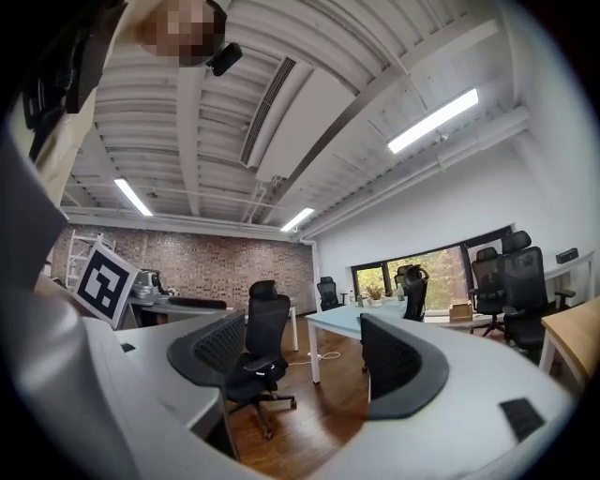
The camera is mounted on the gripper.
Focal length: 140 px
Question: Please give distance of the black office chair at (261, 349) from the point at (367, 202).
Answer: 9.5 ft

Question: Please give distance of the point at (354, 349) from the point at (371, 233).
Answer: 8.0 ft

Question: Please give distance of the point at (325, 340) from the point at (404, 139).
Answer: 10.5 ft

